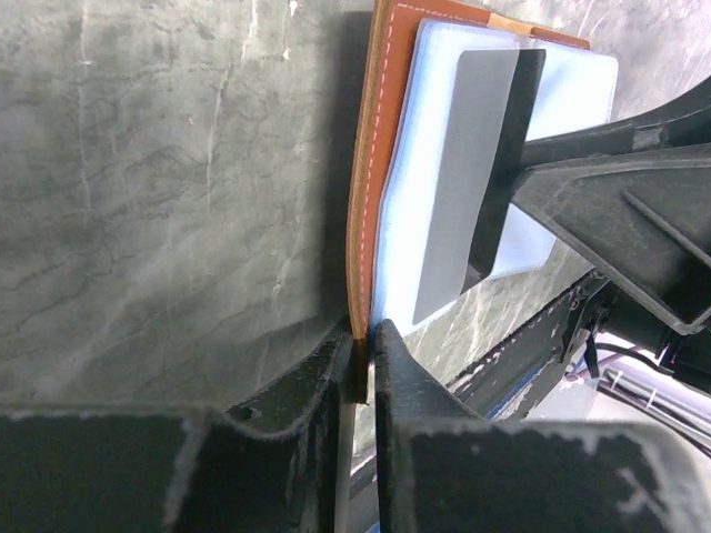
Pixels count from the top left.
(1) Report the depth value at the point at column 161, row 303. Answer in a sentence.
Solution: The distance from the camera to the point at column 161, row 303 is 10.4 centimeters.
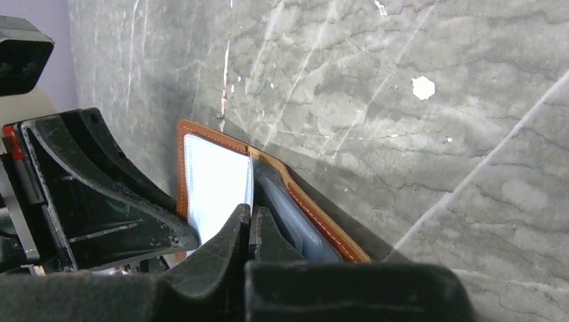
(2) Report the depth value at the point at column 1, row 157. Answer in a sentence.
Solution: The distance from the camera to the point at column 1, row 157 is 20.4 centimeters.
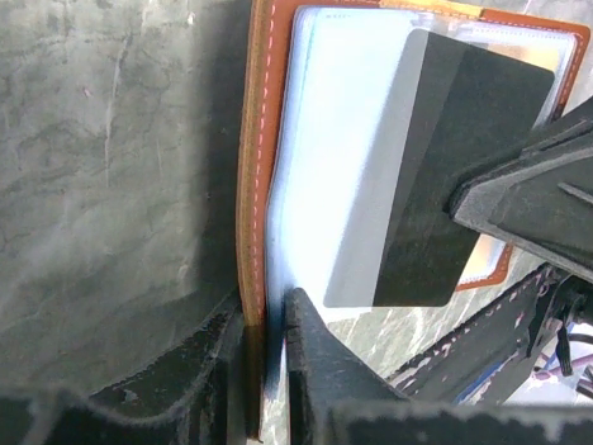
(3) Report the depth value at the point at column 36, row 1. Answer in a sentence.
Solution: The distance from the camera to the point at column 36, row 1 is 8.6 centimeters.
